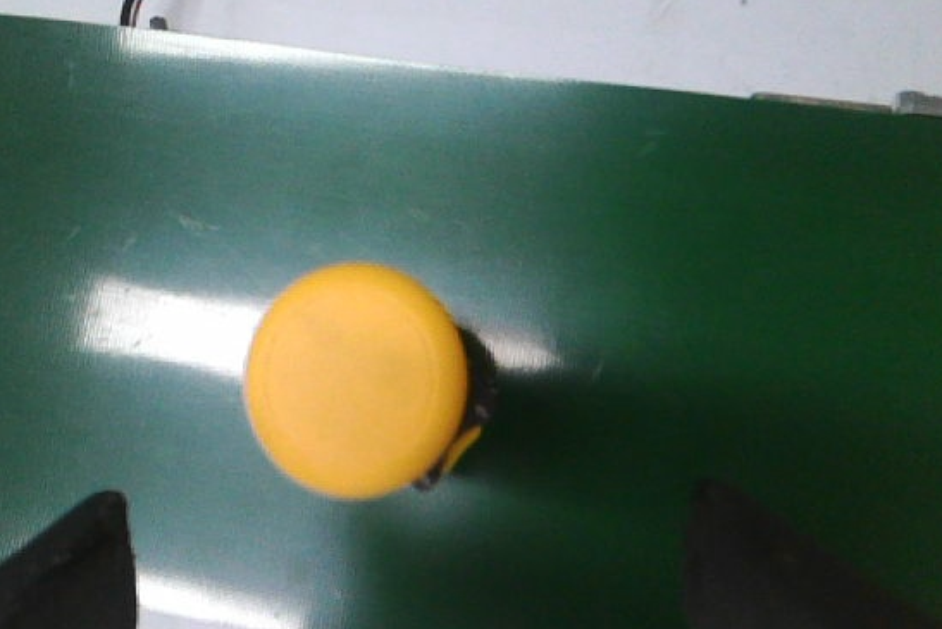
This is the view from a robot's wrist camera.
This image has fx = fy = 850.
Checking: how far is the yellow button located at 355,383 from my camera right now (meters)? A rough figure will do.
0.12m
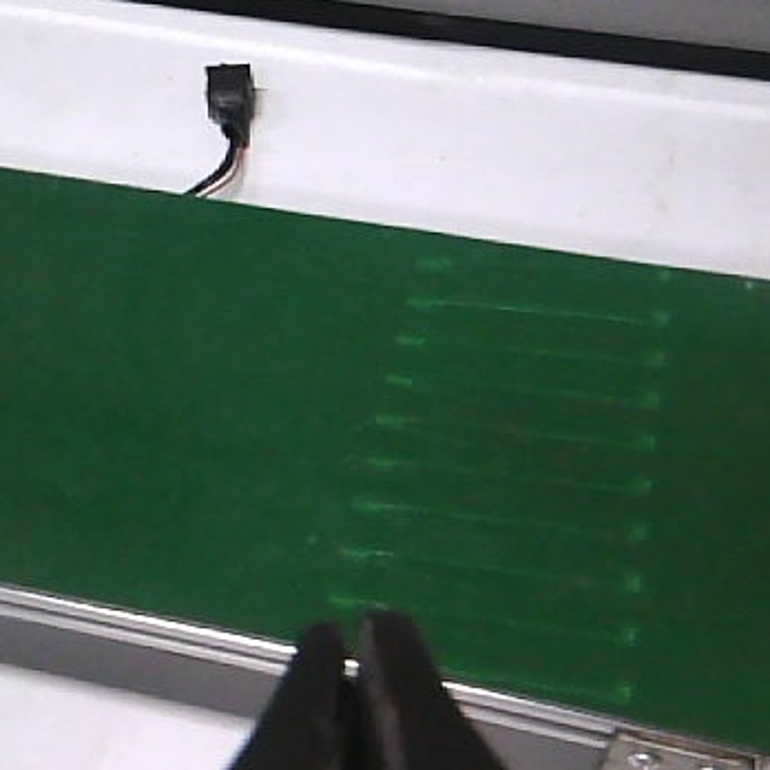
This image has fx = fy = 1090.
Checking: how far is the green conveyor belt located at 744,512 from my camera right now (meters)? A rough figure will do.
0.30m
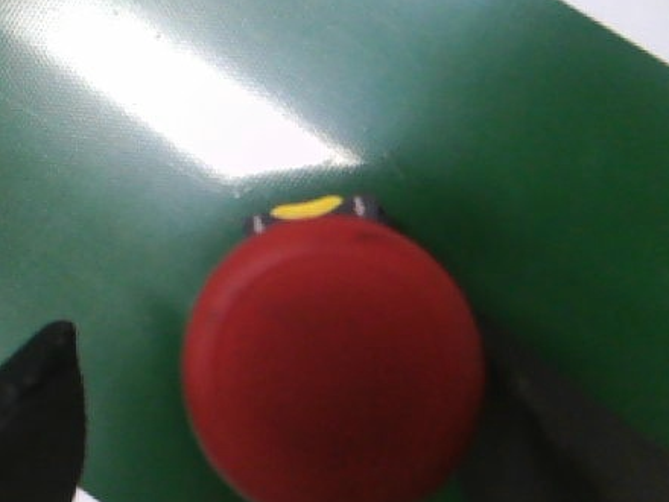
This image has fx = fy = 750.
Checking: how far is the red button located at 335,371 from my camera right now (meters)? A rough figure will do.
0.10m
